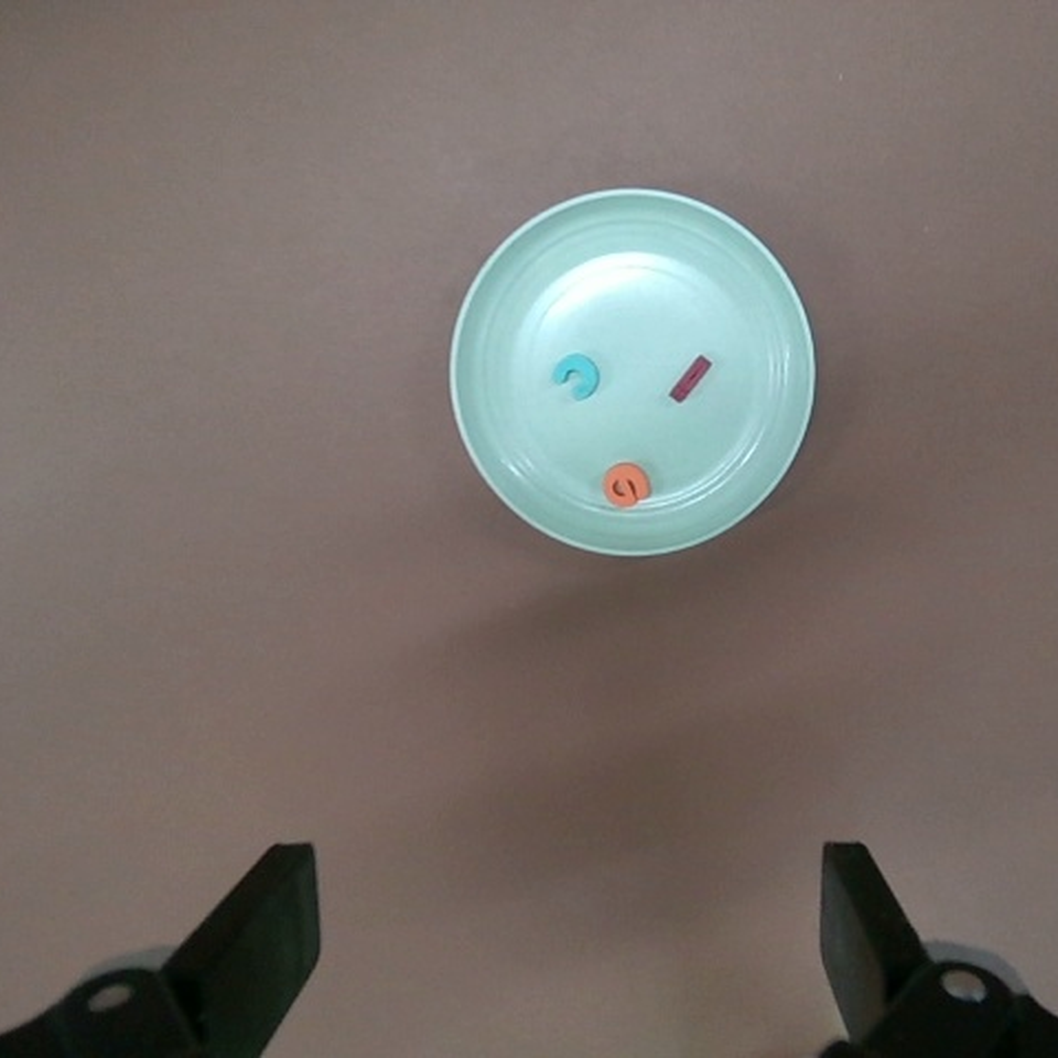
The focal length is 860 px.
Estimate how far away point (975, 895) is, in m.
0.586
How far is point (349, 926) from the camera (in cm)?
58.5
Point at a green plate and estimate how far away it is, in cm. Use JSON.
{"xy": [642, 274], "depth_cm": 46.6}
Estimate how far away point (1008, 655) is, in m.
0.538
